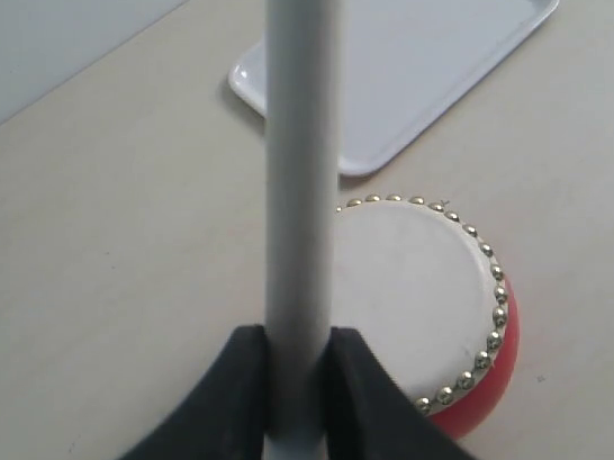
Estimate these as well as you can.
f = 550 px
Query: For this image, determine the depth of the spot at pixel (381,102). (in cm) Return JSON.
Result: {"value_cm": 47.9}
Query: 94 centimeters — is the spot at pixel (116,196) closer than that to the camera? Return JSON.
Result: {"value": true}
Query: How far off is the spot at pixel (373,321) from whoever took this picture in cm? Return JSON.
Result: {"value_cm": 27.7}
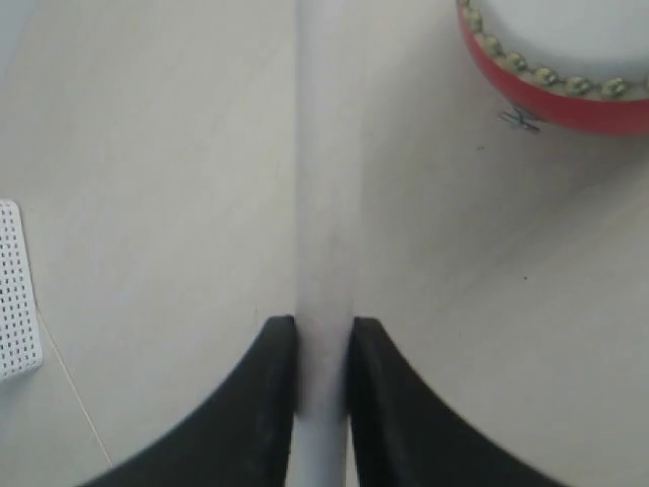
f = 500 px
Query: For this image, determine the depth of the spot at pixel (290,124). (in cm) Return JSON.
Result: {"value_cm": 36.7}
Query: 12 centimeters — is the spot at pixel (568,235) closer than that to the camera? Return JSON.
Result: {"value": false}
Query: How far off is the spot at pixel (415,403) from whoever took this picture in cm? Return JSON.
Result: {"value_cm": 8.0}
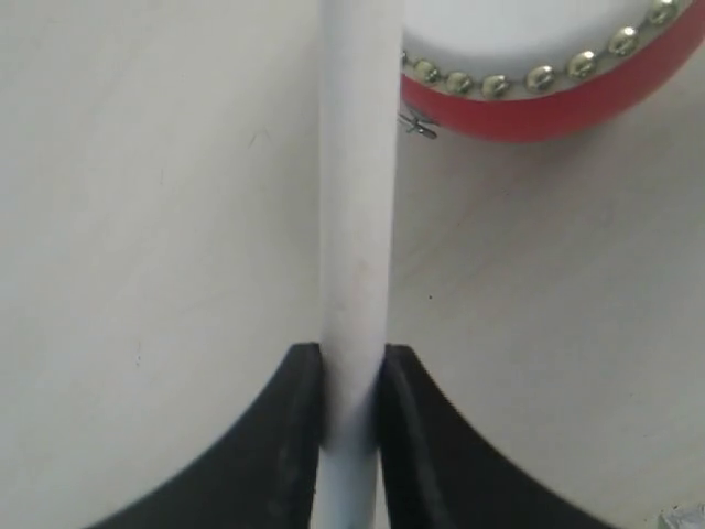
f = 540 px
Query: For this image, determine the depth of the spot at pixel (702,67). (in cm) Return JSON.
Result: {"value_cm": 23.2}
Query: 17 centimeters — is the spot at pixel (600,412) closer than that to the camera? Return JSON.
Result: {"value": false}
Query: How far off is the spot at pixel (631,65) from whoever took this picture in cm? Return JSON.
Result: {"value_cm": 16.4}
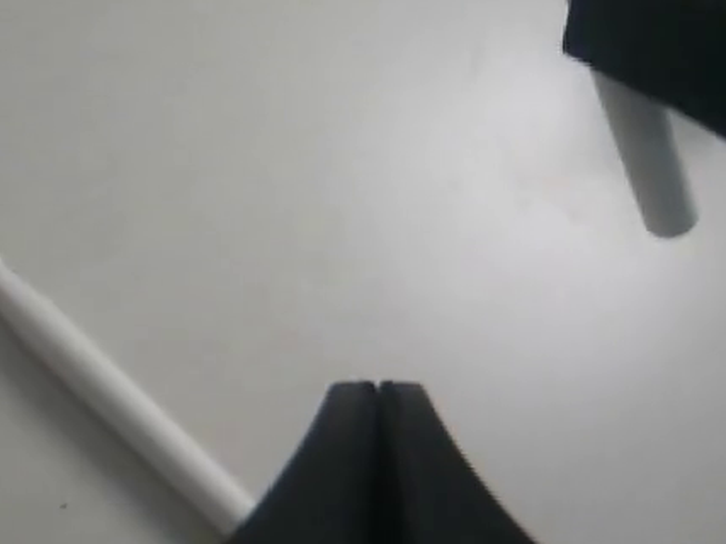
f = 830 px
Query: For this image, determine the depth of the spot at pixel (101,29). (in cm) Return JSON.
Result: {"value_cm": 32.2}
Query: 5 centimeters — is the spot at pixel (351,529) closer than that to the camera? Return JSON.
Result: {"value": false}
Query: How far off is the spot at pixel (449,526) from whoever took this picture in cm? Return JSON.
Result: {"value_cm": 8.1}
